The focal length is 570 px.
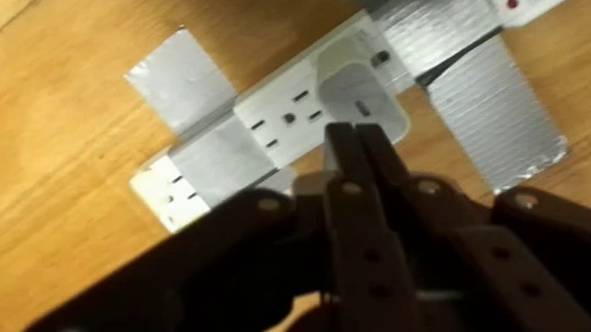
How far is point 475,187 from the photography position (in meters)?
0.335

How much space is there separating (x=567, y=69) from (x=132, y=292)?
0.279 m

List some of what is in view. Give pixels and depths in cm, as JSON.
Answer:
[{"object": "outlet", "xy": [289, 119], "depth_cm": 30.0}]

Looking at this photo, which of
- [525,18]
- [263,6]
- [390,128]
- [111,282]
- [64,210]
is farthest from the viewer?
[64,210]

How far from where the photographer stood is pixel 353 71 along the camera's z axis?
0.234m

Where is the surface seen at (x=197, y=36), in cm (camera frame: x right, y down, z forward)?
(-5.4, -7.2, 31.0)

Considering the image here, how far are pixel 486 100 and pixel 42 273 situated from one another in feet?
1.008

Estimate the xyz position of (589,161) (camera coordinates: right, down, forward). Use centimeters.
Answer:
(16.3, -0.3, 32.4)

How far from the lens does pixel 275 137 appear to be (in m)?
0.301

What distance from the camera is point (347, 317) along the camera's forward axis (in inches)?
3.18

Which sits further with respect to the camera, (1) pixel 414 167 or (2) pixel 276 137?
(1) pixel 414 167

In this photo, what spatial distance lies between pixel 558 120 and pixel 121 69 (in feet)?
0.804

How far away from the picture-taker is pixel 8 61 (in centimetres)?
32.3

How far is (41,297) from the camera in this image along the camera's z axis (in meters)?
0.394

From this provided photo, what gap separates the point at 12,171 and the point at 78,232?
0.189 ft

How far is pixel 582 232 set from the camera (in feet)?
0.370

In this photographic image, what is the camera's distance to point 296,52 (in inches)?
12.20

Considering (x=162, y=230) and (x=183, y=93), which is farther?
(x=162, y=230)
